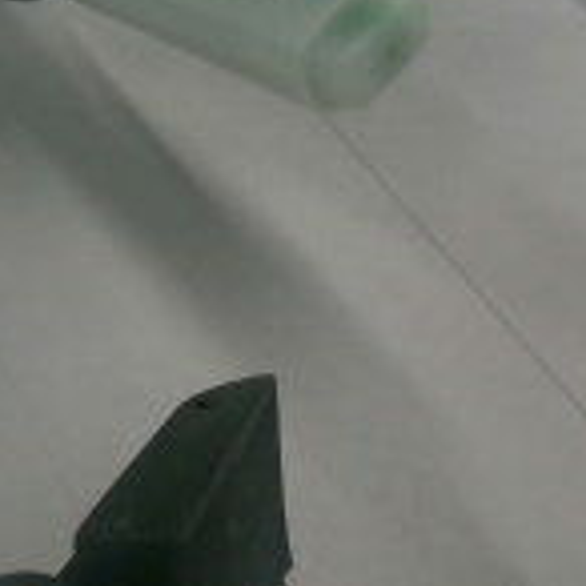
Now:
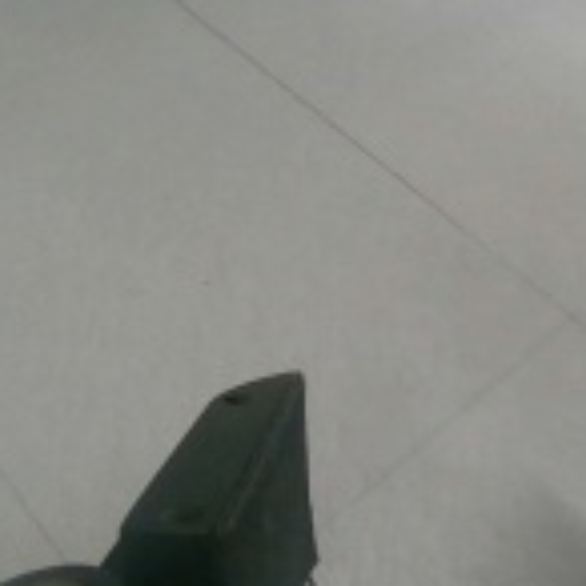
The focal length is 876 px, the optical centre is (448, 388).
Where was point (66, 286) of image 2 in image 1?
hidden
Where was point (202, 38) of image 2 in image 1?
[406, 230]
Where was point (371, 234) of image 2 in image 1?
[572, 496]
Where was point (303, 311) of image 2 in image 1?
[499, 576]
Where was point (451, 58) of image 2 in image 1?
out of view
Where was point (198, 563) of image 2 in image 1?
on the gripper
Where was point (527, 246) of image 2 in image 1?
out of view
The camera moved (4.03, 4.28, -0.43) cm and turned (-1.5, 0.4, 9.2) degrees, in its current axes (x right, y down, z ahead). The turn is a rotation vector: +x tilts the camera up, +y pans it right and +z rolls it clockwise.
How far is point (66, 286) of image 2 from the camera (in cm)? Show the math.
Same point in image 1: hidden, so can't triangulate
Estimated depth ≈ 16.8 cm
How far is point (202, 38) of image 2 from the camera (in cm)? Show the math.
Same point in image 1: (406, 230)
Lens distortion: small
With the camera's turn undone = (406, 230) rotated by (1.5, -0.4, -9.2) degrees = (373, 216)
Shift in y = 216 - 38 = 178 px
Pixels from centre = 216 - 388 = -172 px
Depth = (focal length × move down - pixels from centre × move ahead) / shift = (876 × 4.28 - (-172) × (-0.43)) / 178 = (3749.28 - 73.96) / 178 = 3675.32 / 178 = 20.6 cm
